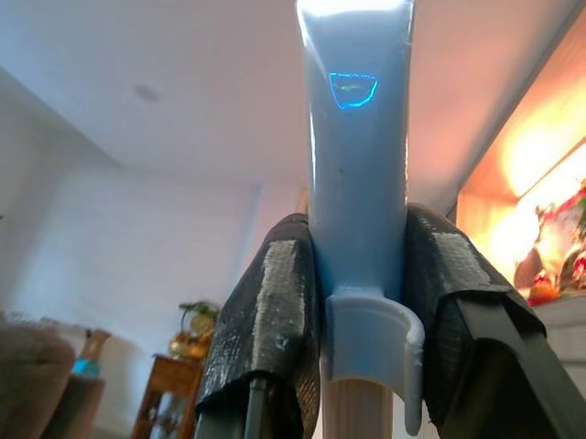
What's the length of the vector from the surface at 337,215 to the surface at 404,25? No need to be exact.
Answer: 0.04m
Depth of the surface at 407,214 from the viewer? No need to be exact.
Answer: 0.08m
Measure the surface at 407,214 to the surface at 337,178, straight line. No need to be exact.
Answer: 0.02m
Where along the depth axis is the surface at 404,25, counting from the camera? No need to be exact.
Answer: 0.07m
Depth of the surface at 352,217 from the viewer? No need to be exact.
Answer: 0.07m
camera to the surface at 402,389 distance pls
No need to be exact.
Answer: 0.07m
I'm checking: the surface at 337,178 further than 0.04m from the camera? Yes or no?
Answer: Yes
